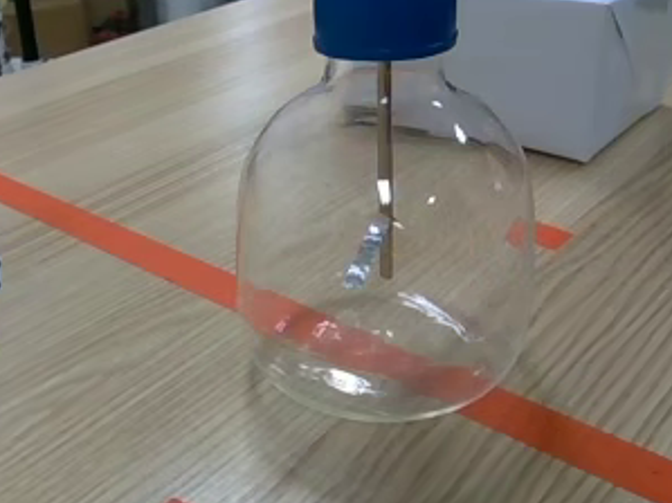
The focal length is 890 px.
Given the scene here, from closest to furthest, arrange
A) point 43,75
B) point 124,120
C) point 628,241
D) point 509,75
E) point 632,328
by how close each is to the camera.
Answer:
point 632,328 < point 628,241 < point 509,75 < point 124,120 < point 43,75

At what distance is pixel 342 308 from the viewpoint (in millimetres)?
247

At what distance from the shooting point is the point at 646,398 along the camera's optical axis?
11.66 inches

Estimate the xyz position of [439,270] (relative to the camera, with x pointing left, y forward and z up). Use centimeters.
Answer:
(-2.7, 24.1, -0.5)

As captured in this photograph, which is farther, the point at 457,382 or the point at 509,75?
the point at 509,75

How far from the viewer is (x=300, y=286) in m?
0.25

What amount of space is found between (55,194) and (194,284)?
0.383 feet

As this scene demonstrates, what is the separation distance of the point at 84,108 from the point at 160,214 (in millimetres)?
161

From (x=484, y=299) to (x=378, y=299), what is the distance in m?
0.03

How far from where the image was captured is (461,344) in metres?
0.25

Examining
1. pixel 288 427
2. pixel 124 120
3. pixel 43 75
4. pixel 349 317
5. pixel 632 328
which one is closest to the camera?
pixel 349 317

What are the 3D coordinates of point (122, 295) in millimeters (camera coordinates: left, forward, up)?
(86, 351, -18)

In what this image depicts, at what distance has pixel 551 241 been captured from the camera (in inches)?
15.26

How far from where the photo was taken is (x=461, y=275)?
9.55 inches

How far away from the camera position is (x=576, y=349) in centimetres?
32.0

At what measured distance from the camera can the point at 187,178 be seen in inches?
17.56

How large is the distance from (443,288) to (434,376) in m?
0.03

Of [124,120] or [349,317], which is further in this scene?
[124,120]

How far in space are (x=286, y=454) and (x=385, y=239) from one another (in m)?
0.08

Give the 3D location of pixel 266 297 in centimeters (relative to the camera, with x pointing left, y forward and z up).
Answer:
(2.1, 25.9, -1.4)

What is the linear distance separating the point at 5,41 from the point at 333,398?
6.919 ft

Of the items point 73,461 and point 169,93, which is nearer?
point 73,461

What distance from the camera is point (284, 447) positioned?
0.901ft
